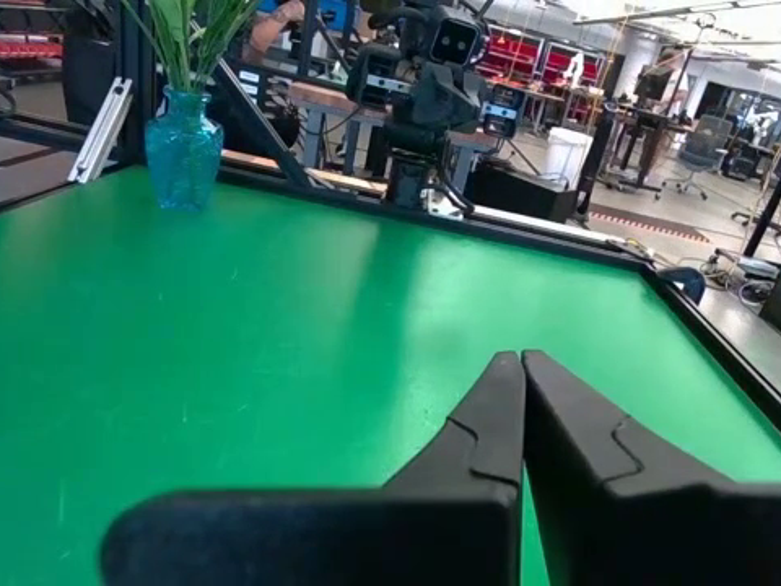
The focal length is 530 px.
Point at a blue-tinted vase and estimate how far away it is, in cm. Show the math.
Location: (184, 135)
Endpoints: (174, 207), (190, 93)
Apparent span = √((190 - 174)² + (207 - 93)²) = 115 px
True span ≈ 12.5 cm
Distance = focal length · true span / apparent span = 530 · 12.5 / 115 = 57.6 cm
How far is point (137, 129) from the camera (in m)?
0.68
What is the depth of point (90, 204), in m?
0.54
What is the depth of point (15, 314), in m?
0.35
